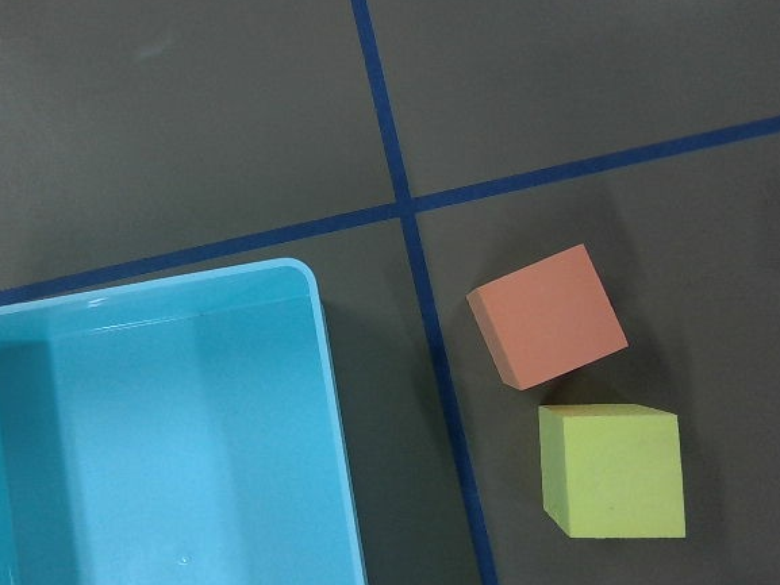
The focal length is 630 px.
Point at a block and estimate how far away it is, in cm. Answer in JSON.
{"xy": [610, 457], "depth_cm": 33.7}
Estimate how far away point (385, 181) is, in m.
0.41
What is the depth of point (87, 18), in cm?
43.2
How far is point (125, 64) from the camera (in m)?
0.43
